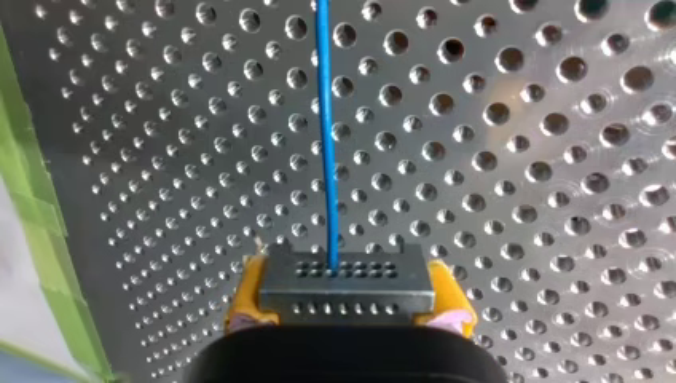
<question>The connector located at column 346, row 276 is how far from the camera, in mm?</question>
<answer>114 mm.</answer>
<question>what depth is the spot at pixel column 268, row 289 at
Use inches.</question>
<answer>4.4 in.</answer>
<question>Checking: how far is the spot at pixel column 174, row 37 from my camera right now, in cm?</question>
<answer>20.8 cm.</answer>
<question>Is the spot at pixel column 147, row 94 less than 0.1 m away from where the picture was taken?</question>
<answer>Nope.</answer>
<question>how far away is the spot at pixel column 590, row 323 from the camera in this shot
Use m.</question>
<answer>0.215 m.</answer>
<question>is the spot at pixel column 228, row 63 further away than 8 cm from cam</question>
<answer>Yep.</answer>
